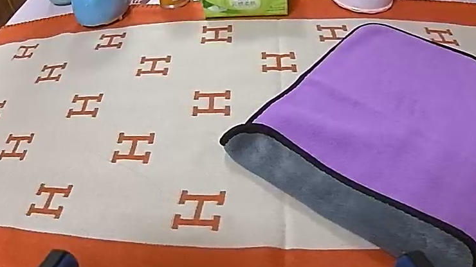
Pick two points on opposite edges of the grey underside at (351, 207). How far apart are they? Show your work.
Physical size ≈ 3.8 cm
Edges: (341, 226), (360, 191)
Apparent size = √((360 - 341)² + (226 - 191)²) = 40 px
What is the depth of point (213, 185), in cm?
40.1
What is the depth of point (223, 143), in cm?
41.6
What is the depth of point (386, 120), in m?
0.43
